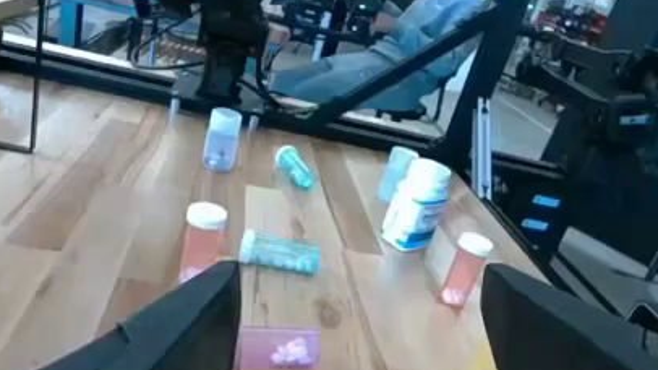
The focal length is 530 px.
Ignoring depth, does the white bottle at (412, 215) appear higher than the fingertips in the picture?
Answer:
Yes.
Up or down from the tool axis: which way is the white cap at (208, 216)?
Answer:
Down.
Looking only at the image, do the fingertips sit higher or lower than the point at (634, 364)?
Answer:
Higher.
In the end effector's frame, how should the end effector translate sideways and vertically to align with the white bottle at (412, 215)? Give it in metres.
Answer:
Right: 0.072 m; down: 0.130 m.
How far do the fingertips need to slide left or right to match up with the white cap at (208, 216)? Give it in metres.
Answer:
Left: 0.088 m.
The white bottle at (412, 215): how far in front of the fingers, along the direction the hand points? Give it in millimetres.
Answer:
Approximately 369 mm.
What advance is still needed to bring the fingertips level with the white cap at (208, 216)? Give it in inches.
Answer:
Approximately 9.0 in.
